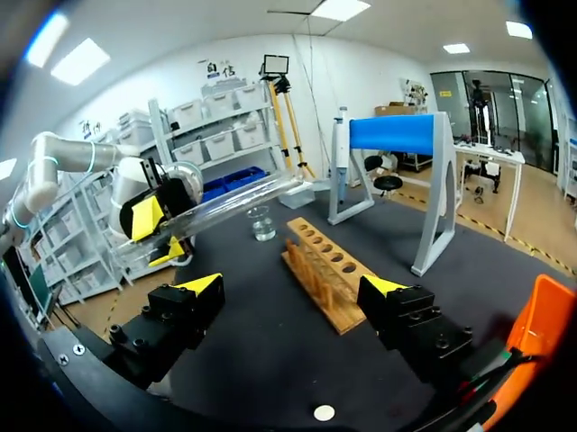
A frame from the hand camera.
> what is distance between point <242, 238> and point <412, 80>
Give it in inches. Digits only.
203.1
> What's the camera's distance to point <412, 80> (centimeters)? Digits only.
312.2
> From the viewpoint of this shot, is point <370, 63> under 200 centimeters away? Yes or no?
no
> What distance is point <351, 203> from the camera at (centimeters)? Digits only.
61.1
